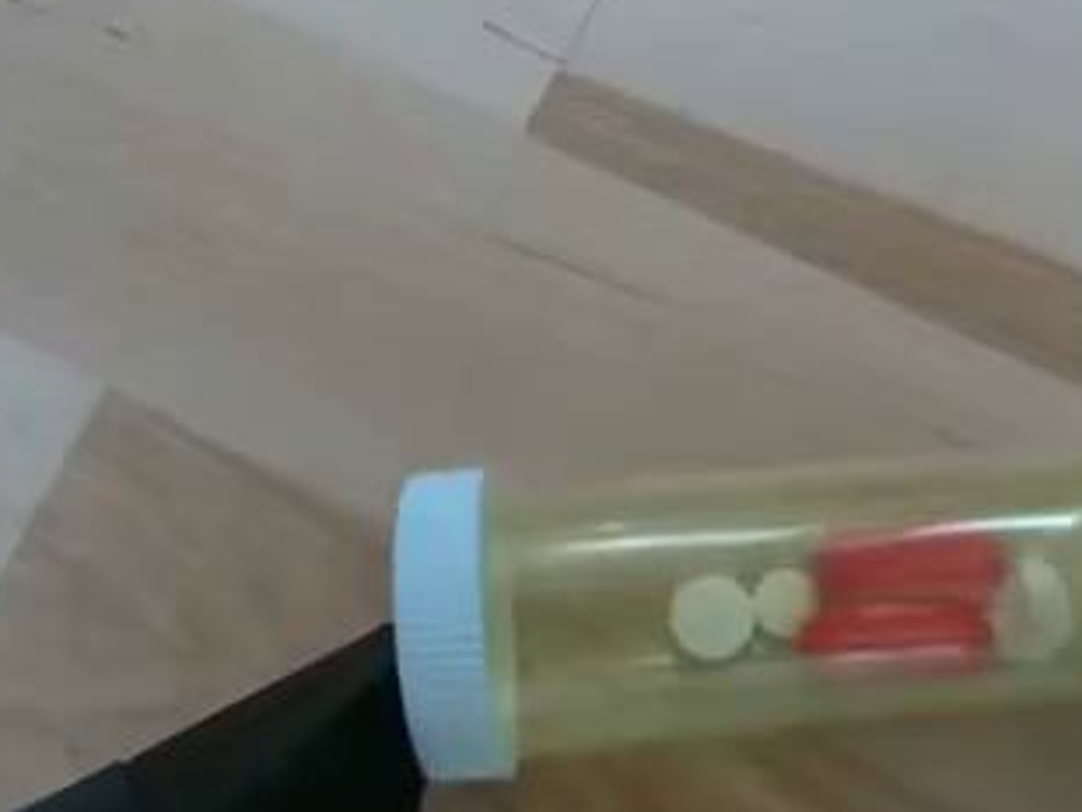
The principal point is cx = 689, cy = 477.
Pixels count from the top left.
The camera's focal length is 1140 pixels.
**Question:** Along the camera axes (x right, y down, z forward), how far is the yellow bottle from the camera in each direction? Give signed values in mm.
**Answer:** (7, 10, 95)

